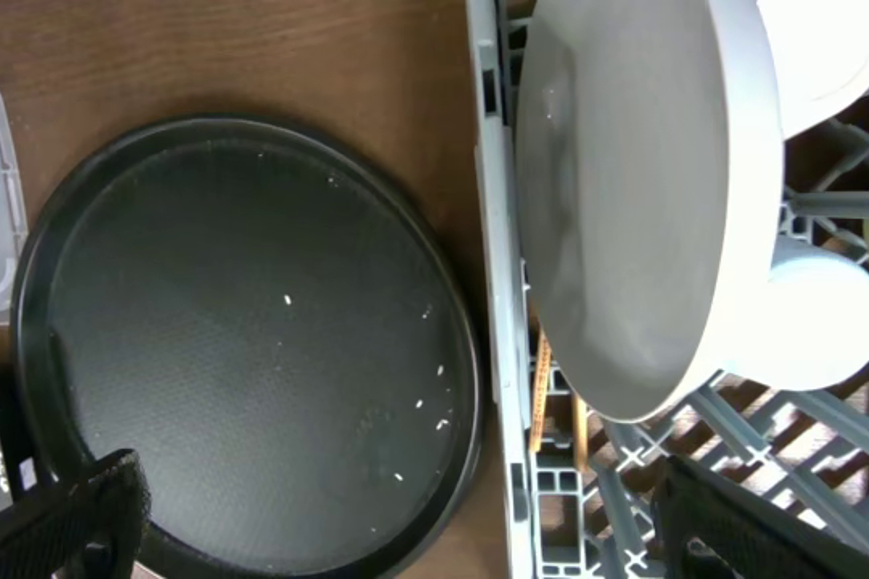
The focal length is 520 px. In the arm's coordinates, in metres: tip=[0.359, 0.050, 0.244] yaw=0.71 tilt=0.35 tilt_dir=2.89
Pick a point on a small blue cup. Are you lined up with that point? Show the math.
Small blue cup: at (826, 314)
Spot straight below the gripper: (475, 288)
Error right in the picture ≈ 0.142 m
Error up in the picture ≈ 0.010 m, after correcting for the viewing angle (in raw pixels, the point is below the landing spot)
Picture right, in the arm's axes = (cos(yaw), sin(yaw)) = (cos(0.71), sin(0.71)) = (0.758, 0.652)
Picture up, in the arm's axes = (-sin(yaw), cos(yaw)) = (-0.652, 0.758)
Move = error right · picture right + error up · picture up = 0.142 · (0.758, 0.652) + 0.010 · (-0.652, 0.758) = (0.101, 0.100) m
Goal = tip + move = (0.359, 0.050) + (0.101, 0.100) = (0.460, 0.150) m
Distance to move = √(0.101² + 0.100²) = 0.142 m
Lined up (within 0.02 m)? 0.142 ≥ 0.02, so no
